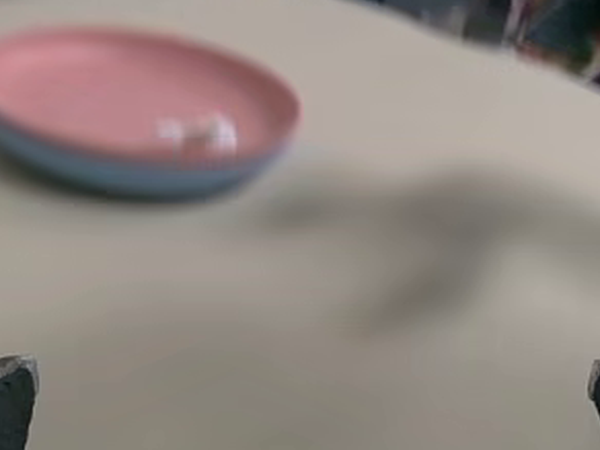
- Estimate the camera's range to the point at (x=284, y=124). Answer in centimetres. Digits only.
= 47.4
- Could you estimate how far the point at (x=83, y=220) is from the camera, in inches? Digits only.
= 14.6
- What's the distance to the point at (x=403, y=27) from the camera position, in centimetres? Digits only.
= 83.0
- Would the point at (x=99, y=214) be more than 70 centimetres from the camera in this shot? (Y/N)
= N.
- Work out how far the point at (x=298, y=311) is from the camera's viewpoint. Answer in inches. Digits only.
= 13.6
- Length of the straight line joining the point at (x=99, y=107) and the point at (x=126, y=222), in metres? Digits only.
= 0.119
